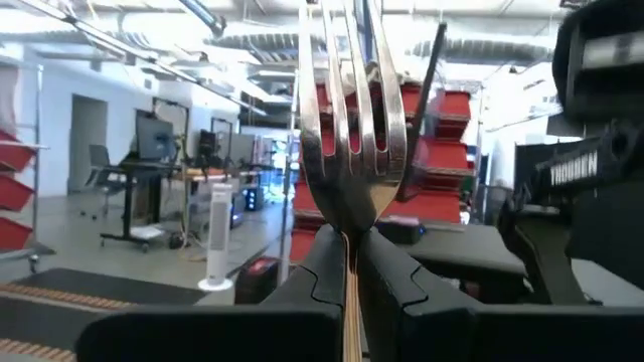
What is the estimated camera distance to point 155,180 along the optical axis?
392.7 centimetres

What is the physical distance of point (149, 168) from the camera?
355.2 cm

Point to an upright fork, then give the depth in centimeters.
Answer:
[352, 190], 8.7 centimeters

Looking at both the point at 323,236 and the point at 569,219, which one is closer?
the point at 323,236

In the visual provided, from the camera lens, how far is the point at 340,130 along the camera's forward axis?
3.28 inches

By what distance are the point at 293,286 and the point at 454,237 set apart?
3.211 feet

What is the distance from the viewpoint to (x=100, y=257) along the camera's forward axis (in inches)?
125.56

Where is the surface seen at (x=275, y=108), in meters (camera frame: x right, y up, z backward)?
(-0.802, 1.238, -5.293)

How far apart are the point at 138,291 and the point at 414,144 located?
8.662ft

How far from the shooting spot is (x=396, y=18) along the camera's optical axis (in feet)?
12.543

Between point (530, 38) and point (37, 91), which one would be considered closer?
point (37, 91)

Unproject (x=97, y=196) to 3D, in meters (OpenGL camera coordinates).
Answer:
(-3.373, -0.181, -4.790)

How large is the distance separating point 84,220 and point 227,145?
2.195 m

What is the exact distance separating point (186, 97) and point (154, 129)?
1.707m

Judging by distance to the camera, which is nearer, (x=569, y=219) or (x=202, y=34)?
(x=569, y=219)

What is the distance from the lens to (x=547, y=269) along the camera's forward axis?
396mm

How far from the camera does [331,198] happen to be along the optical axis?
0.289ft

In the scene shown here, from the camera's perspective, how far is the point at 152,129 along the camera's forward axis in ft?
11.656
